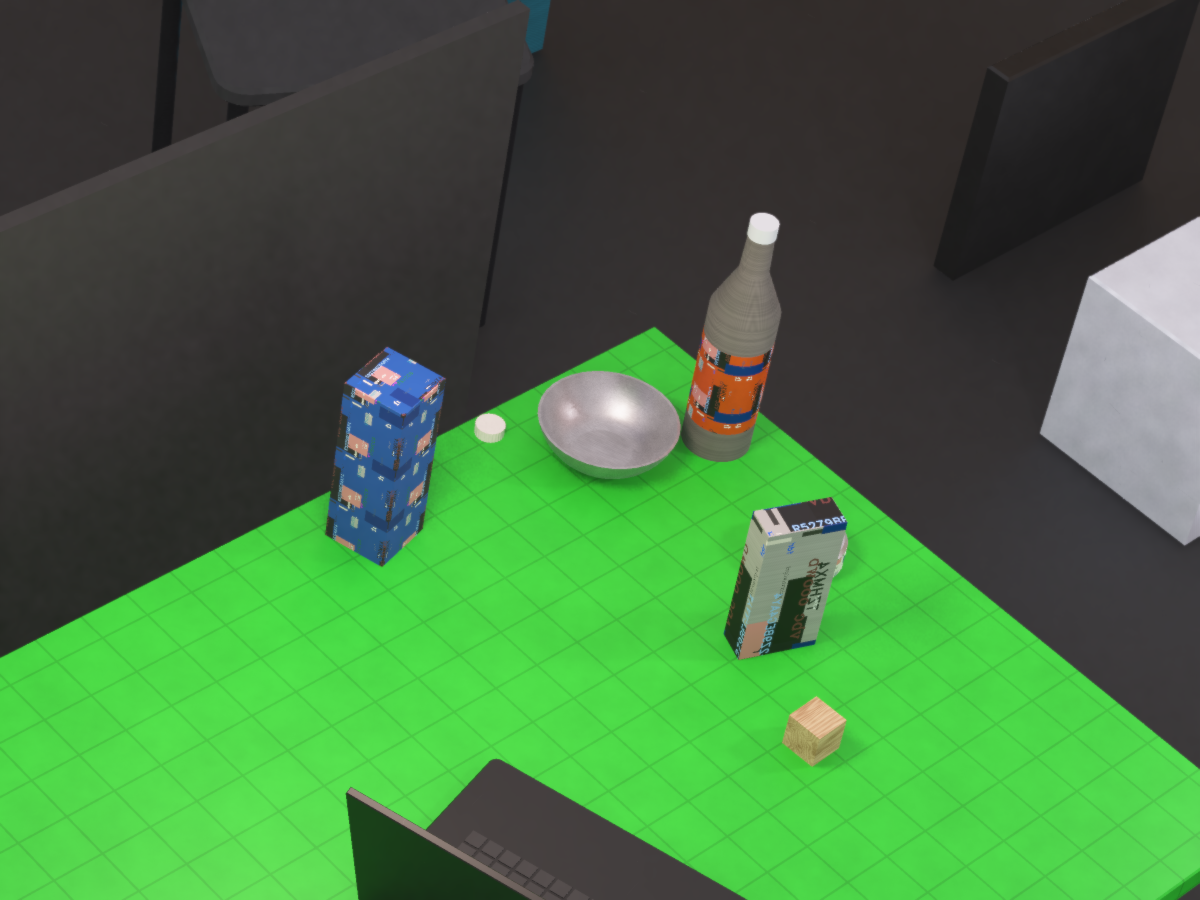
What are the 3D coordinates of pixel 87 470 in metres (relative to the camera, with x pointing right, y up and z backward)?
(-0.554, -0.022, -3.768)

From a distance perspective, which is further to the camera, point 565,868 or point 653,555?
point 653,555

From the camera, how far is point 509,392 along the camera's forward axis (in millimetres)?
4891

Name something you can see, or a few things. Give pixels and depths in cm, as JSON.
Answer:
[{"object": "bowl", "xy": [608, 424], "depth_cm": 373.8}, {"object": "box", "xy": [784, 577], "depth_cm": 344.9}]

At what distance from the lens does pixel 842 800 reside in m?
3.394

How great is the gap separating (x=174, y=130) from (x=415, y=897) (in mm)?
2323

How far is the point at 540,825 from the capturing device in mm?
3298

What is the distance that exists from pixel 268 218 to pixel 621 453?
454 millimetres

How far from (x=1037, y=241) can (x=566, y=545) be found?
1905 mm

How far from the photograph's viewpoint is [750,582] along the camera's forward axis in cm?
345.4

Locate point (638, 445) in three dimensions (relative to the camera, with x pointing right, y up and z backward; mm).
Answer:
(41, 5, -3720)

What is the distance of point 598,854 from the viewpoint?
328.2 centimetres

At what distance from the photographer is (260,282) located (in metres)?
3.786

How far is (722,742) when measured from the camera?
11.244 feet

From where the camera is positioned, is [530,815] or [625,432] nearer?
[530,815]

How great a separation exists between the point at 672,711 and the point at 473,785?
238 mm

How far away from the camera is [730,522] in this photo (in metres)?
3.661

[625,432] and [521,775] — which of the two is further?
[625,432]
